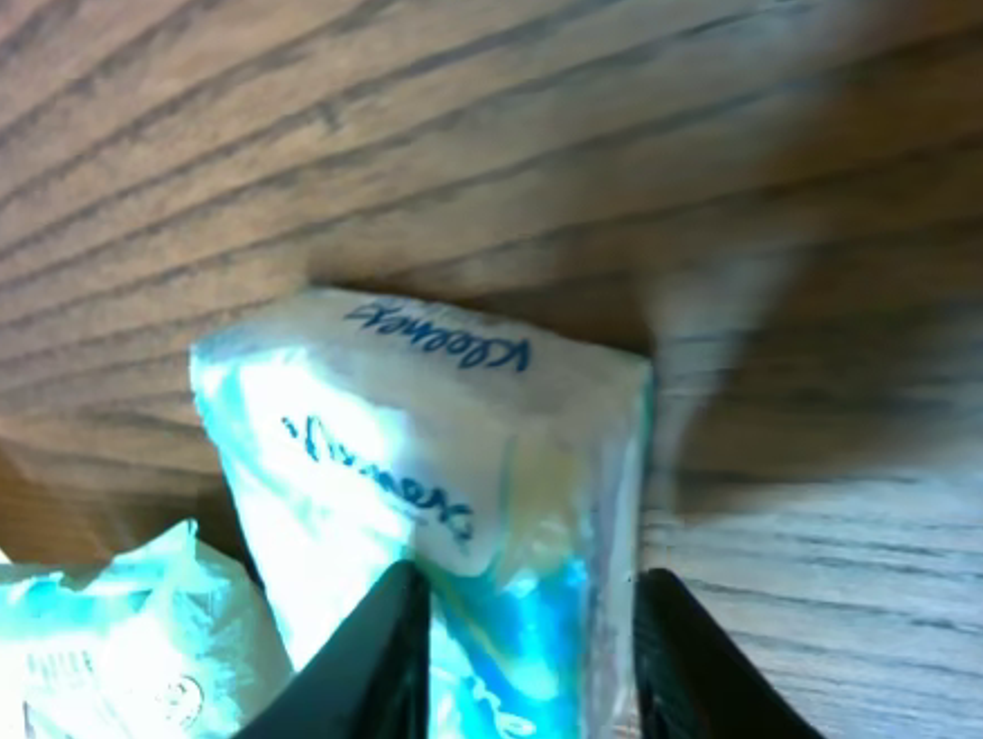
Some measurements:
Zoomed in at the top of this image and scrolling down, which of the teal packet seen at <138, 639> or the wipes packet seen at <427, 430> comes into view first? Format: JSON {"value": "the wipes packet"}
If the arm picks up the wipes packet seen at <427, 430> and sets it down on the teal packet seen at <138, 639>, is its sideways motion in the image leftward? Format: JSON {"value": "yes"}
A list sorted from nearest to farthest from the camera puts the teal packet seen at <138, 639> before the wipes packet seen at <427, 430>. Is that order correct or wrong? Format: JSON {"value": "wrong"}
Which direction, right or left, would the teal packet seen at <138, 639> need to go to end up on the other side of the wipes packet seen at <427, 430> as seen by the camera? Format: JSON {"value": "right"}
